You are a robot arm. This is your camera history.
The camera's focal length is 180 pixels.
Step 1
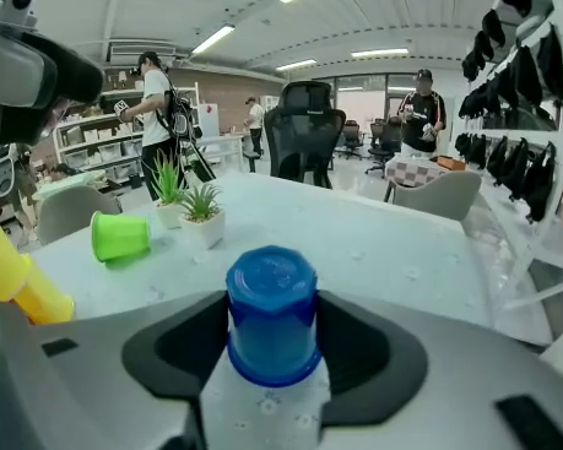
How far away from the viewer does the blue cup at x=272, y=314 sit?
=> 8 cm
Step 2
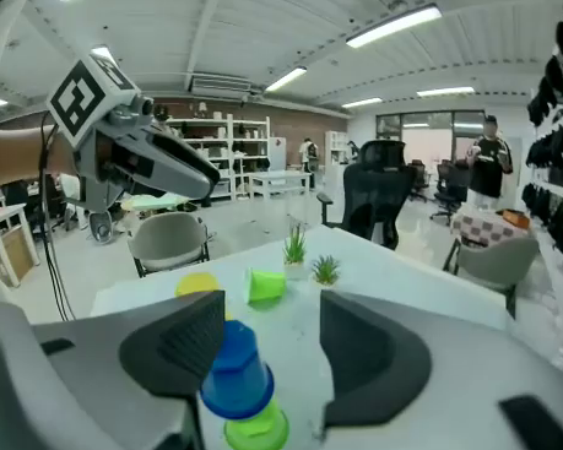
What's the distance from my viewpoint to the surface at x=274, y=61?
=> 265 cm
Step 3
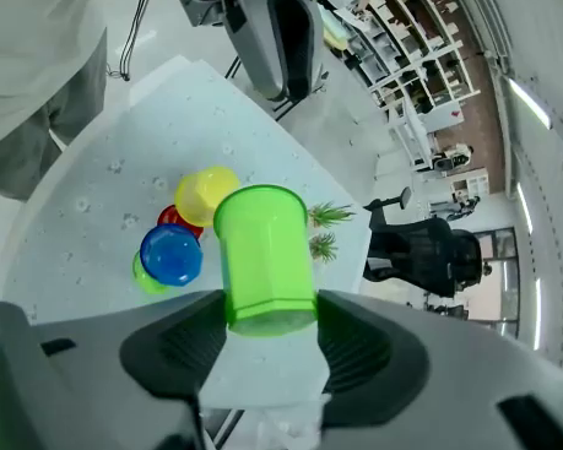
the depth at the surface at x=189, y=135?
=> 29 cm
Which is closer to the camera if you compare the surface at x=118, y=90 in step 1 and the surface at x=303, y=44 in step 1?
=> The surface at x=118, y=90 in step 1
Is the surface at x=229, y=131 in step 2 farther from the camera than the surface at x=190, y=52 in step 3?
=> Yes
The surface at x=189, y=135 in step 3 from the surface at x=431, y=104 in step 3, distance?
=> 451 cm
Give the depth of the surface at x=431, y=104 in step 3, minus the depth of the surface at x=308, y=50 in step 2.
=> 36 cm
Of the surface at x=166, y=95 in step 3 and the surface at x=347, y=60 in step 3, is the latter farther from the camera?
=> Yes
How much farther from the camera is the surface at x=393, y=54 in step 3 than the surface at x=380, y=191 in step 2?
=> 110 cm
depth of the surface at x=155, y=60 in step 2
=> 201 cm
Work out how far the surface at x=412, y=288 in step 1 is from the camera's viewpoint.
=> 19 cm
